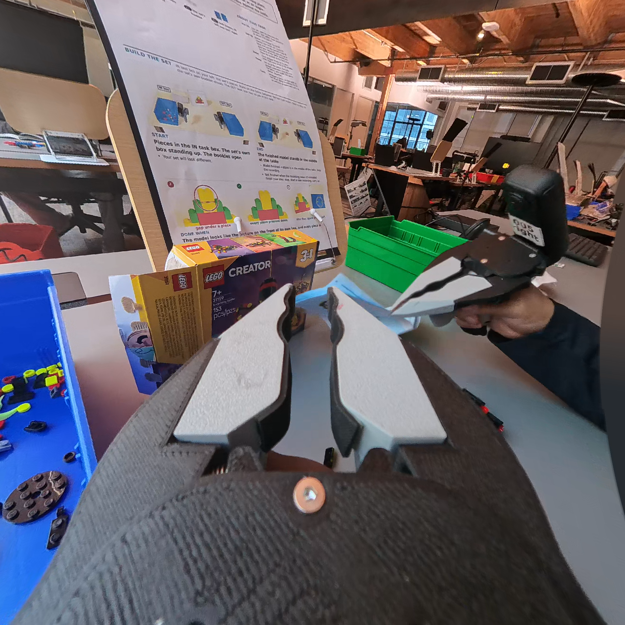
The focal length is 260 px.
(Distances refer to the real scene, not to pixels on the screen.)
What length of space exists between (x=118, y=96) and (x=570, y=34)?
26.064 ft

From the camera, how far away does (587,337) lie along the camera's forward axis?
0.297 m

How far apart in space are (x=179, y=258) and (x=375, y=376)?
0.708ft

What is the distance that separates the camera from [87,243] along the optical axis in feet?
6.636

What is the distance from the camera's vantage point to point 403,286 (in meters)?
0.549

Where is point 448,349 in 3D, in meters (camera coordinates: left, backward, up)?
(-0.214, -0.413, -0.058)

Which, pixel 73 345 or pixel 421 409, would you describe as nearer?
pixel 421 409

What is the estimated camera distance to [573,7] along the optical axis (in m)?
3.668

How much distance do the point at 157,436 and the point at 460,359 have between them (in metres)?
0.426

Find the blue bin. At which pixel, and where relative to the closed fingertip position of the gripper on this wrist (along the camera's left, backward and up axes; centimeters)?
(67, 355), offset (15.7, -1.6, -4.2)

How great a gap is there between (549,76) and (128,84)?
7784 millimetres

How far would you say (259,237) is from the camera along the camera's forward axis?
0.293 meters

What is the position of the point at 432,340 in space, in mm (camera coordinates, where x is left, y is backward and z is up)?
(-195, -427, -46)

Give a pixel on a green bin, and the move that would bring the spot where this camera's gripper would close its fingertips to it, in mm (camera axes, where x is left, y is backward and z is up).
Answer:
(399, 250), offset (-172, -368, 108)

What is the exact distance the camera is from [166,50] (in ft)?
0.944

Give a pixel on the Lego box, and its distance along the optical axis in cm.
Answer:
(236, 291), 26.2 cm

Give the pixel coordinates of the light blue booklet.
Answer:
(362,301)

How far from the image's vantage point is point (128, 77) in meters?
0.259

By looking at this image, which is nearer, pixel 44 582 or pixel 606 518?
pixel 44 582

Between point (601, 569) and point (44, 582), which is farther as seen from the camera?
point (601, 569)

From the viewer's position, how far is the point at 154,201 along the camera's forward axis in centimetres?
27.9

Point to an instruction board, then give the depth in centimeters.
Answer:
[216, 118], 32.2 centimeters
